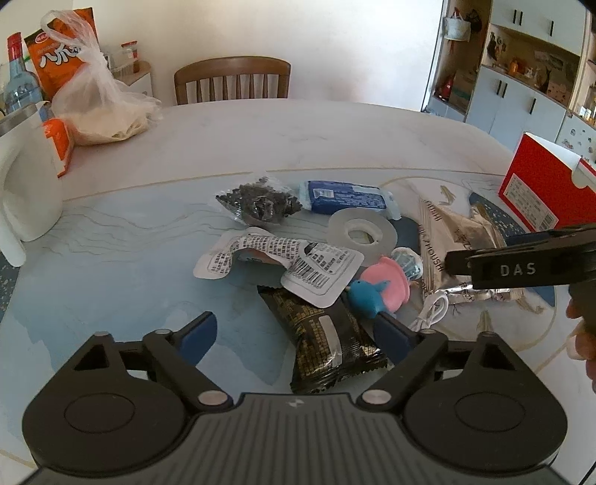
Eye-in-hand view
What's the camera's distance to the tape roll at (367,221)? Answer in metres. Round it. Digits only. 0.23
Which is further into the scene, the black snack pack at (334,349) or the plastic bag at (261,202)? plastic bag
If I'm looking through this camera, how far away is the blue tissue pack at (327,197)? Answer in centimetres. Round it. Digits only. 25
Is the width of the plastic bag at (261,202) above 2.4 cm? Yep
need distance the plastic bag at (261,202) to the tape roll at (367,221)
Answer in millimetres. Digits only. 91
